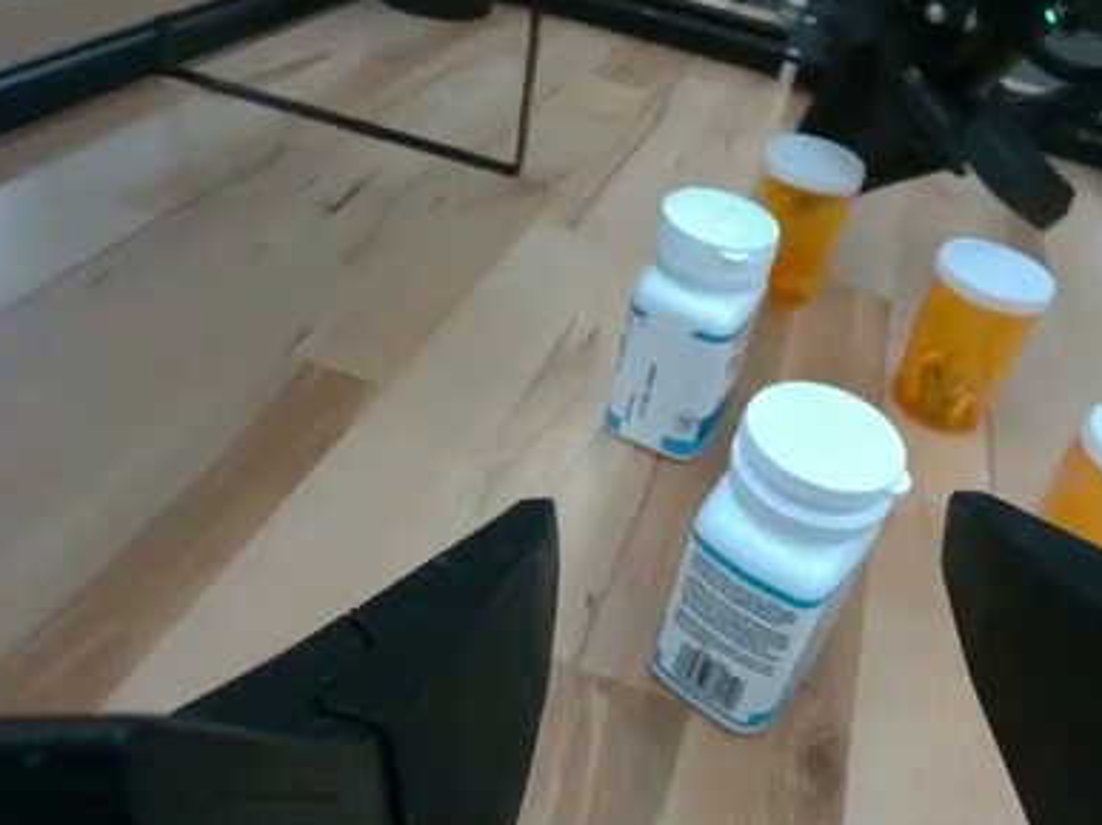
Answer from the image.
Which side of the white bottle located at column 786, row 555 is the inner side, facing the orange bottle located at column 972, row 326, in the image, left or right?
right
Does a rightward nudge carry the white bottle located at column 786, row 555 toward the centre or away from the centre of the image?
away from the centre
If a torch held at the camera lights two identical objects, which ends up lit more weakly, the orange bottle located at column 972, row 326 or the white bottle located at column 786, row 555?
the orange bottle
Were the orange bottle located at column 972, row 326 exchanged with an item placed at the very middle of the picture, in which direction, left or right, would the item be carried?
right
